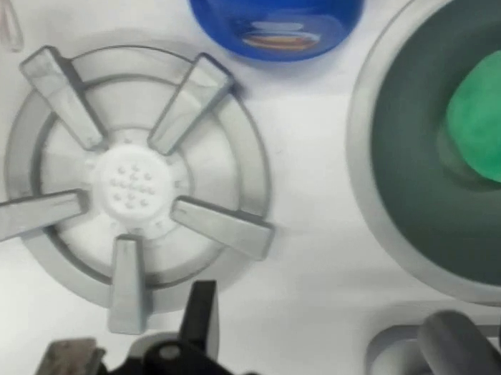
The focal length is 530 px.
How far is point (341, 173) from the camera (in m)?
0.270
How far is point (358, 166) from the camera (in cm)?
26.3
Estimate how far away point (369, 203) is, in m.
0.265
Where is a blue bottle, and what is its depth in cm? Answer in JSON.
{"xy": [273, 23], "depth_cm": 18.7}
